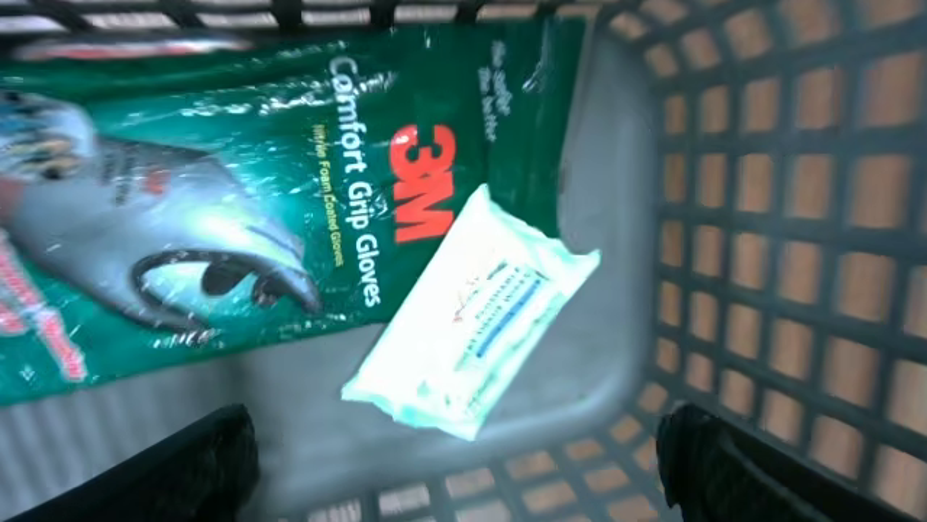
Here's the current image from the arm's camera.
Which half, bottom or top, does the green packet near (236,186) occupy after the frame is given a three-quarter turn anticlockwise?
[A] bottom [B] top
[B] top
In which direction, right or left, would the green packet near (236,186) travel across the frame if it were brought toward the middle?
[A] left [B] right
[B] right
